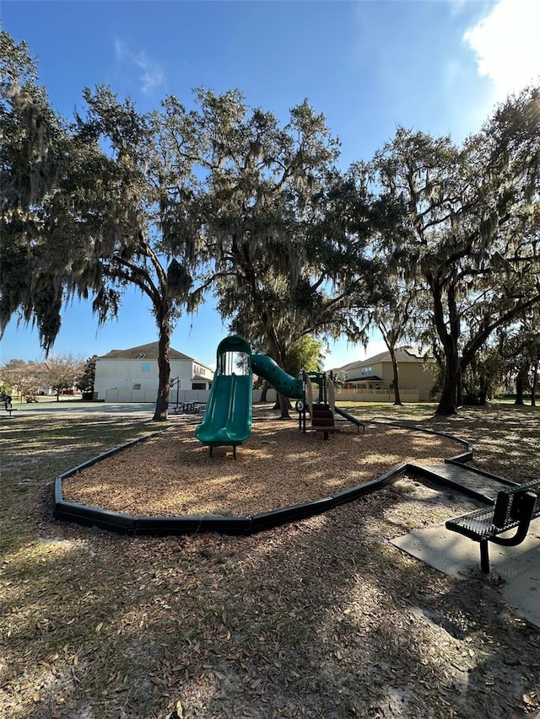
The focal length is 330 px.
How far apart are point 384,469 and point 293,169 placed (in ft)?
37.5

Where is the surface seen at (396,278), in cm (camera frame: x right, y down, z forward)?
(470, -300, 1217)

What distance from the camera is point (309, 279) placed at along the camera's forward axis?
502 inches

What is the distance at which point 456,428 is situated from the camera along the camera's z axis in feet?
32.7

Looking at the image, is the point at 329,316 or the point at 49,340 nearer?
the point at 49,340

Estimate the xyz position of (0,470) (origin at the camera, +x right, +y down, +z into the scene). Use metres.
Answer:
(-4.32, 1.78, 5.27)

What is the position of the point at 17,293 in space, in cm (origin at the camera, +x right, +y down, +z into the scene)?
(-771, -201, 1005)

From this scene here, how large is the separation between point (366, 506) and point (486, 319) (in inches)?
656

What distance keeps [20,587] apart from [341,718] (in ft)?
7.35

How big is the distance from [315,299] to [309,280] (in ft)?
5.00

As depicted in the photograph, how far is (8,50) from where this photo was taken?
785 centimetres

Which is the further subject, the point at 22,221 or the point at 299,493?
the point at 22,221

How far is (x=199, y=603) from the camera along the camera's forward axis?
215 centimetres

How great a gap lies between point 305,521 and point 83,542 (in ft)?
6.81

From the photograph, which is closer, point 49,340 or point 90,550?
point 90,550

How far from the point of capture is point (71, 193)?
9281 millimetres

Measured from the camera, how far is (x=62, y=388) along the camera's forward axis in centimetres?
3809

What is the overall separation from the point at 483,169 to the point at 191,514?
13.3m

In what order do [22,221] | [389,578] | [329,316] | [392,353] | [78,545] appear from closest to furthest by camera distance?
[389,578] → [78,545] → [22,221] → [329,316] → [392,353]

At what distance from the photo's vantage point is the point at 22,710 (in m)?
1.44

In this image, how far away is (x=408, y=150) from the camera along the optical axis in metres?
12.0

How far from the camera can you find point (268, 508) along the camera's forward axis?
3477 mm

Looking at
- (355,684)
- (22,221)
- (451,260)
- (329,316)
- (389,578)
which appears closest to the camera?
(355,684)
